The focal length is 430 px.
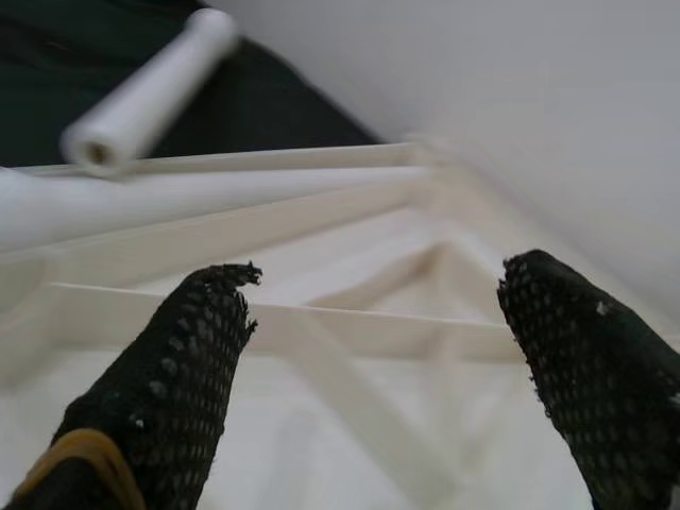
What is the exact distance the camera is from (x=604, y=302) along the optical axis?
0.236ft

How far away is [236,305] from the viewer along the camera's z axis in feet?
0.284

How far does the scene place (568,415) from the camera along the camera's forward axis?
72 millimetres

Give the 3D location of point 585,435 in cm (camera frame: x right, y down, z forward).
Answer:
(4.0, 3.0, 6.8)

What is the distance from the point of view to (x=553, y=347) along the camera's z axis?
3.03 inches

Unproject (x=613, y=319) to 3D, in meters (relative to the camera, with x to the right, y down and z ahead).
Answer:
(0.045, 0.012, 0.068)

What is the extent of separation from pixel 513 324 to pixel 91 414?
0.079 m

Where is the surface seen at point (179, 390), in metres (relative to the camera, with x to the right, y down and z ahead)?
(-0.023, 0.021, 0.062)

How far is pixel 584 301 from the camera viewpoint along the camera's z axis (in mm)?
73

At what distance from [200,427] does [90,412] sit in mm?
18

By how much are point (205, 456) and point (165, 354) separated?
0.069 ft

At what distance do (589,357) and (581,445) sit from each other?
0.015 metres

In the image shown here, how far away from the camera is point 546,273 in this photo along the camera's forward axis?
0.084 meters

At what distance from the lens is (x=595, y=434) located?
2.59 inches

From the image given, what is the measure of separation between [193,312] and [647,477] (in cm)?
7.2

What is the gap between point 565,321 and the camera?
2.93 inches

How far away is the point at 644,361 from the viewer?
0.061m

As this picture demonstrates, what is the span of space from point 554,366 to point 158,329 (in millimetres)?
69
